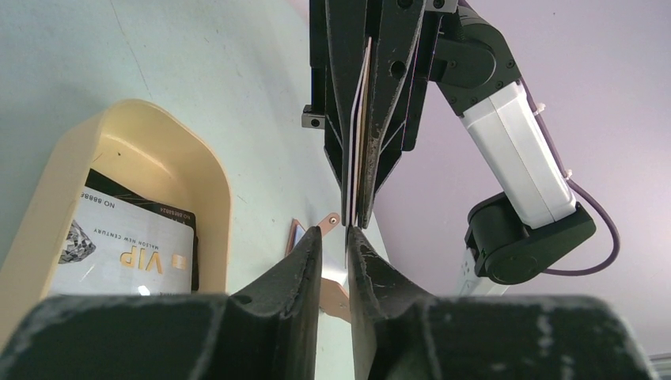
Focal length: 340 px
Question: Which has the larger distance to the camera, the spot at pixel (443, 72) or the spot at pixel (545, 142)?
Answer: spot at pixel (545, 142)

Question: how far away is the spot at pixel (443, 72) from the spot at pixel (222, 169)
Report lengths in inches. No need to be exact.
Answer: 7

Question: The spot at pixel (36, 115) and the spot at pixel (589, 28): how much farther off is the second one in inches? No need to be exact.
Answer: 23

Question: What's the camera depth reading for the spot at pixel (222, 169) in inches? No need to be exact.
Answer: 10

